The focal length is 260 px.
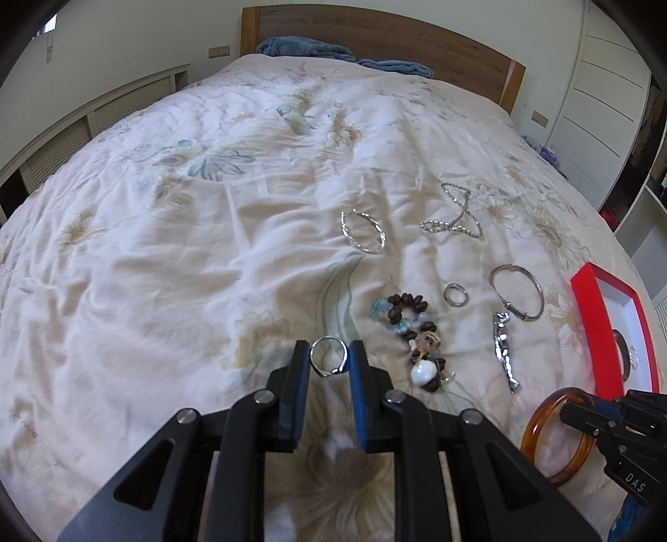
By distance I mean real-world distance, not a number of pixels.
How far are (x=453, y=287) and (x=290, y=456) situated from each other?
0.172m

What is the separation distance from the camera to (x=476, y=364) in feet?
0.504

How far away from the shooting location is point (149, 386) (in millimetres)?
102

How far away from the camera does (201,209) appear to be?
19.0 cm

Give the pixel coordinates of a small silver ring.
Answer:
(329, 356)

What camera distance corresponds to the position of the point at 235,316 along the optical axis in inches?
5.23

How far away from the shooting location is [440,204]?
257 millimetres

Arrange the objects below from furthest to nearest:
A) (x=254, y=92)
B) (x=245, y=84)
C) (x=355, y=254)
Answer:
(x=245, y=84) > (x=254, y=92) > (x=355, y=254)

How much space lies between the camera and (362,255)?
0.183m

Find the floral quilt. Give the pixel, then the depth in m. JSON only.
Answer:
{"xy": [166, 250], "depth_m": 0.155}

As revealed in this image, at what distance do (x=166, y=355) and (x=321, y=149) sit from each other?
0.295 meters

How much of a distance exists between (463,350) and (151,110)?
3.113 ft

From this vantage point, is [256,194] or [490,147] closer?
[256,194]

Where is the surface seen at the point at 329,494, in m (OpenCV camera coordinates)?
(-0.001, 0.107, 0.095)

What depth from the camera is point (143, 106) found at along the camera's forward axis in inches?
37.53

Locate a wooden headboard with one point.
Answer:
(375, 29)

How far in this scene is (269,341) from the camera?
4.91 inches

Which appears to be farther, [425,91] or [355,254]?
[425,91]

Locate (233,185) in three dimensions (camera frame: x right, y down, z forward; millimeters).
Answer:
(-90, -88, 214)

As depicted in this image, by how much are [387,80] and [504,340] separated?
3.613 ft
